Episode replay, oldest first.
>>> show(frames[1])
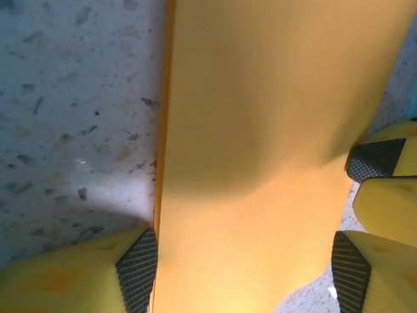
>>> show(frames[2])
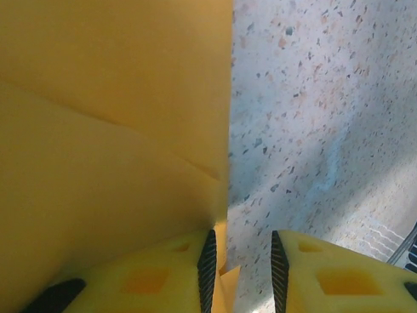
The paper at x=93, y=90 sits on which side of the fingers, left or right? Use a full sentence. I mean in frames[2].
Relative to the end effector, the paper at x=93, y=90 falls on the left.

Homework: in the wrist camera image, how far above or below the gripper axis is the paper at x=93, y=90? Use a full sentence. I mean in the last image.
The TCP, moving up or down in the tool frame to center on the paper at x=93, y=90, needs to go 0.053 metres up.

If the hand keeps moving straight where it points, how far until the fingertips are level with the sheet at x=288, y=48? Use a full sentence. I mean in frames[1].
For the fingertips to be even with the sheet at x=288, y=48, the arm must advance 0.025 metres.

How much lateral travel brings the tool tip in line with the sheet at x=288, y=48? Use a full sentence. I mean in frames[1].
Measured sideways from the fingers, the position of the sheet at x=288, y=48 is 0.012 metres to the right.

